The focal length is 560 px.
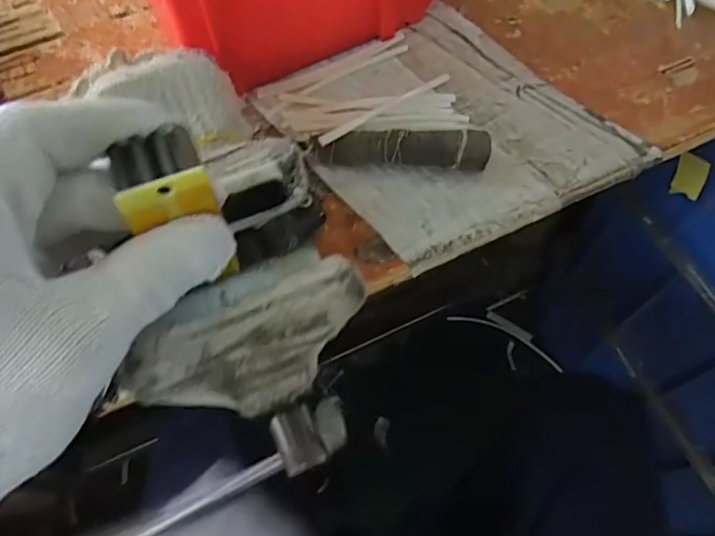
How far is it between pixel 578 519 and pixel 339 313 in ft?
1.294

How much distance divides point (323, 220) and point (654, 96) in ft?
0.957

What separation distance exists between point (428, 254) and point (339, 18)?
0.655 ft

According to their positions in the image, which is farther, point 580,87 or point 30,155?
point 580,87

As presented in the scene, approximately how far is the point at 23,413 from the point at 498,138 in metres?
0.369

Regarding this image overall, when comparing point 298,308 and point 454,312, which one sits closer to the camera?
point 298,308

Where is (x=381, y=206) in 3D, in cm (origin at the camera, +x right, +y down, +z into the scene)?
(1.7, -4.5, 40.5)

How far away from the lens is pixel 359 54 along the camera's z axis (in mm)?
472

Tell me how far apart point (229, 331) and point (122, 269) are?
0.056 meters

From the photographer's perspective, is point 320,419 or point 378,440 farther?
point 378,440

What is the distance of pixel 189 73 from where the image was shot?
1.025ft

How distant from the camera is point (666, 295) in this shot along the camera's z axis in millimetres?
775

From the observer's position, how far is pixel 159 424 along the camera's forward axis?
3.309 feet

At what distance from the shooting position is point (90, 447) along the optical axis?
0.931 m

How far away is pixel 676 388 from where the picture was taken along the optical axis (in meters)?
0.837

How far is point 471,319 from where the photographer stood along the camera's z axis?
1.215 meters

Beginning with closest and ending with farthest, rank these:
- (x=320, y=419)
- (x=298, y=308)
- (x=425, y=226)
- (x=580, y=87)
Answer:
(x=298, y=308)
(x=320, y=419)
(x=425, y=226)
(x=580, y=87)

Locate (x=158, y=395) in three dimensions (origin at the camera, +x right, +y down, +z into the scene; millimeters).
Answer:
(-82, 52, 229)

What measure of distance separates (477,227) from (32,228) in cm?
28.8

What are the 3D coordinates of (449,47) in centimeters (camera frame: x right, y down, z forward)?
(7.9, -18.9, 48.0)

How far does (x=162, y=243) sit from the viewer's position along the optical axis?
0.641ft

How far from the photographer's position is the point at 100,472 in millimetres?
945

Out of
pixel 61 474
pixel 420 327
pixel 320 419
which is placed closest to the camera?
pixel 320 419
